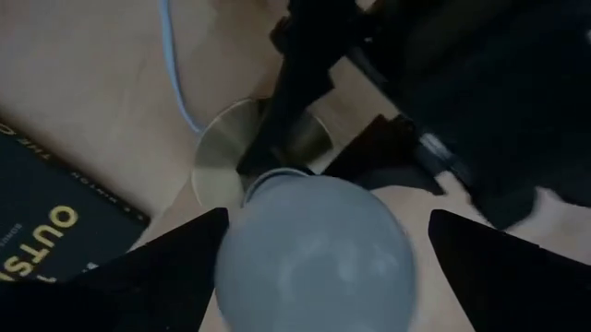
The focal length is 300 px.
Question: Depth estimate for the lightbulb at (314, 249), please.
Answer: around 74 millimetres

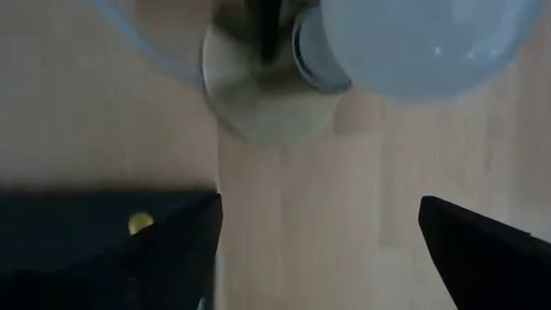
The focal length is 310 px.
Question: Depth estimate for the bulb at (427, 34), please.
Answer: around 75 millimetres

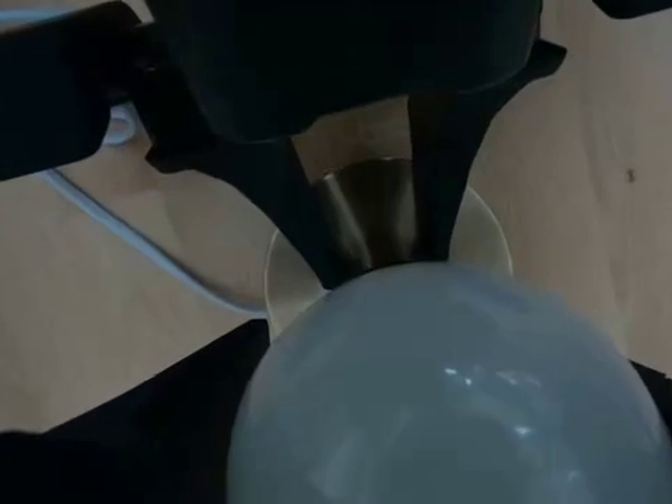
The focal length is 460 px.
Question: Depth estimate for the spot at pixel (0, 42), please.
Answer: around 96 millimetres

